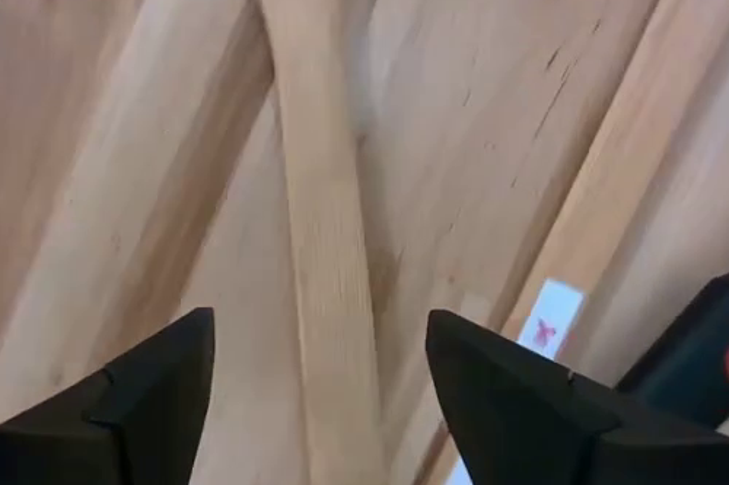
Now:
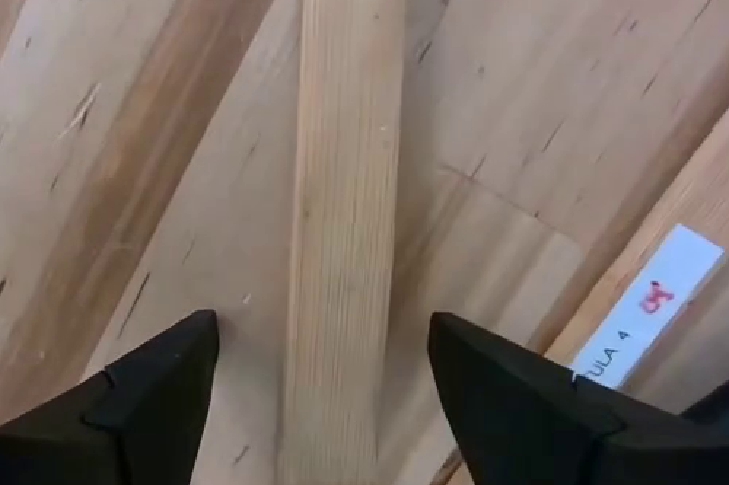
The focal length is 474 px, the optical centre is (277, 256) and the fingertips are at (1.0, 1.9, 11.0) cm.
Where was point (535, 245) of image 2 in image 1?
[454, 302]
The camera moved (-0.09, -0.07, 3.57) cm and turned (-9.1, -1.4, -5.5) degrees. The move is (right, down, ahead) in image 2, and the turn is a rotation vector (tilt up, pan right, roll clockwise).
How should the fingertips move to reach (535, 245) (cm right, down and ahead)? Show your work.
Same point in image 1: (454, 302)
Lens distortion: small
Corrected for the turn = (454, 302) rotated by (9.1, 1.4, 5.5) degrees = (465, 244)
Disparity in x = 465 − 535 = -70 px
Pixels from centre = 465 − 277 = 188 px
Depth = (focal length × move right − pixels from centre × move ahead) / disparity = (474 × (-0.09) − 188 × 3.57) / (-70) = (-42.66 − 671.16) / (-70) = -713.82 / (-70) = 10.2 cm
Right of the camera = (x − centre x) × depth / focal length = (535 − 277) × 10.2 / 474 = 5.6 cm
Down from the camera = (y − centre y) × depth / focal length = (245 − 256) × 10.2 / 474 = -0.2 cm
From the fingertips = (right, down, depth) − fingertips = (5.6, -0.2, 10.2) − (1.0, 1.9, 11.0) = (4.6, -2.1, -0.8) cm
If I closed now, would that point be between the fingertips? no
